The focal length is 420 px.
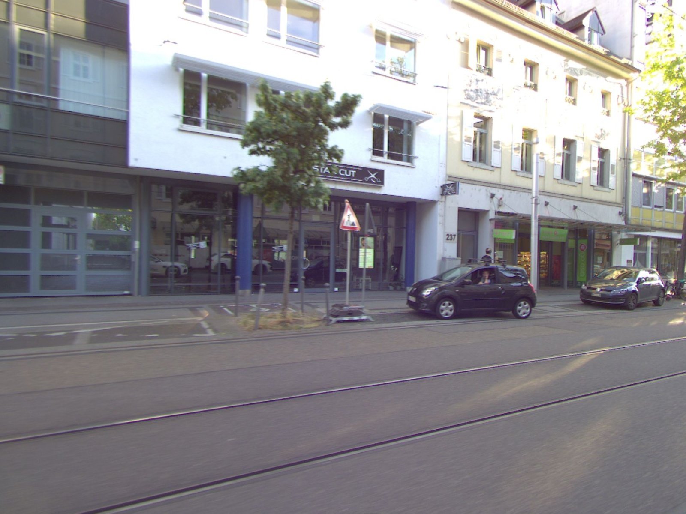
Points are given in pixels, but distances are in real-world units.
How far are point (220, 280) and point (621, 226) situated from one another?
21.6 m

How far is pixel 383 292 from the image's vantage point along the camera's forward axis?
15598mm

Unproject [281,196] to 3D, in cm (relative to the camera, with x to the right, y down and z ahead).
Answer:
(-136, -129, 952)

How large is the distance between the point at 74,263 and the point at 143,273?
5.83 ft

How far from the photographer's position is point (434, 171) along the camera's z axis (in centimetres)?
1662

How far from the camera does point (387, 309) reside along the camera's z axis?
11807 mm

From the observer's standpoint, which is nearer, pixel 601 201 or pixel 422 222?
pixel 422 222

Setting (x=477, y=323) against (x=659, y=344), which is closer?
(x=659, y=344)

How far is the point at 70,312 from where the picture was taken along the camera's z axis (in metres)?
9.98

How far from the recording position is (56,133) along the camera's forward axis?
11.5 m

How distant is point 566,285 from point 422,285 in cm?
1342

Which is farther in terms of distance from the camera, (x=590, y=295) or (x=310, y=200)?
(x=590, y=295)

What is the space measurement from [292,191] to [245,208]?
5129mm

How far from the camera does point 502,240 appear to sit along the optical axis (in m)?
19.5

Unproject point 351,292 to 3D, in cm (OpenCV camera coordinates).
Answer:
(32, 123, 1525)

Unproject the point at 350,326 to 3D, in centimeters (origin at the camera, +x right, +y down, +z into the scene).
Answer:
(19, 146, 922)

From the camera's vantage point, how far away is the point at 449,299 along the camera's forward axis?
11.2m

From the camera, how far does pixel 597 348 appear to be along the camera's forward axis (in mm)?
6852

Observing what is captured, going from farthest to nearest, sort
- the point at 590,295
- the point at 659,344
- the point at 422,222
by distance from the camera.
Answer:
the point at 422,222 > the point at 590,295 > the point at 659,344

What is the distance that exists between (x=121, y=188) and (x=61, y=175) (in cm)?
150

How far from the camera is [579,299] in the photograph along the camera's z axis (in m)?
15.7

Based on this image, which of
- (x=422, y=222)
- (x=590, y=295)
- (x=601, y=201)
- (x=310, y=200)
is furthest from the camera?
(x=601, y=201)

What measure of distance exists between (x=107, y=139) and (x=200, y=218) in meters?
8.74
